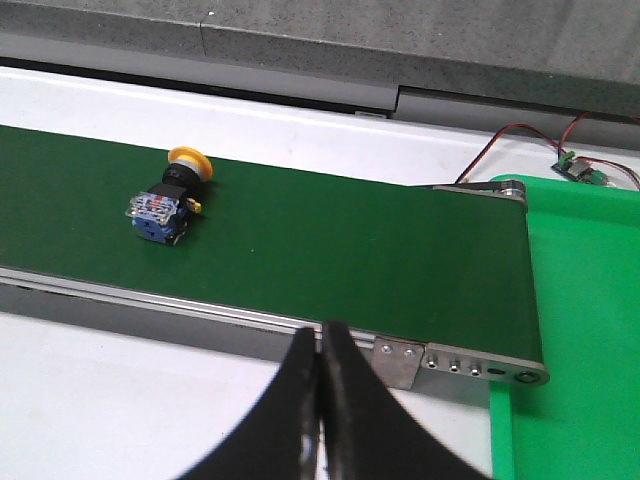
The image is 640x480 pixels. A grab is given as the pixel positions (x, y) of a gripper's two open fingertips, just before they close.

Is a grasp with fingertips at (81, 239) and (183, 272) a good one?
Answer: No

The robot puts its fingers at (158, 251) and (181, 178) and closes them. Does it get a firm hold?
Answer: No

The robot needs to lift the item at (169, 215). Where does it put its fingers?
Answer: [[148, 181], [216, 218]]

